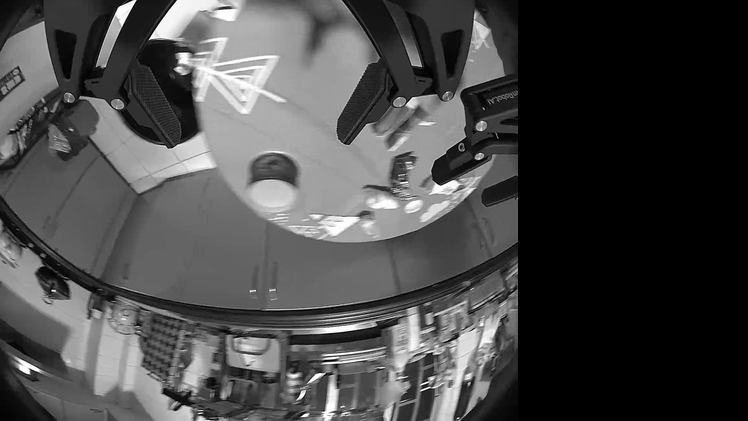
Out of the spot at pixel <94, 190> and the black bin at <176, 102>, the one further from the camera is the spot at pixel <94, 190>.
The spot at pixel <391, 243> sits 47.4 centimeters from the camera.
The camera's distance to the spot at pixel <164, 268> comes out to 74.1 centimeters.
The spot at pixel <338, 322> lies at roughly 42.6 centimeters from the camera.
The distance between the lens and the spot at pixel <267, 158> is 27.7 centimeters.
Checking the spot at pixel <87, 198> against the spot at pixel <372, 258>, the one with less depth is the spot at pixel <372, 258>.
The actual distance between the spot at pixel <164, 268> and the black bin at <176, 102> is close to 64.6 centimeters.
